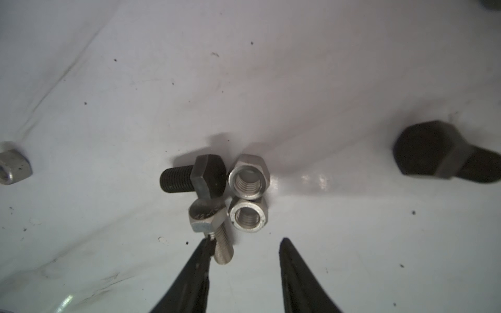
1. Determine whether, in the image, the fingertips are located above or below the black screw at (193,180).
below
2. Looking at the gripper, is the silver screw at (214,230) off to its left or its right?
left
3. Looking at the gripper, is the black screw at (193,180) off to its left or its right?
left
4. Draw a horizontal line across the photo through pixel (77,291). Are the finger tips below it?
no
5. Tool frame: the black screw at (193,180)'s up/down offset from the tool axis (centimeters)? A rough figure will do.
up by 3 cm
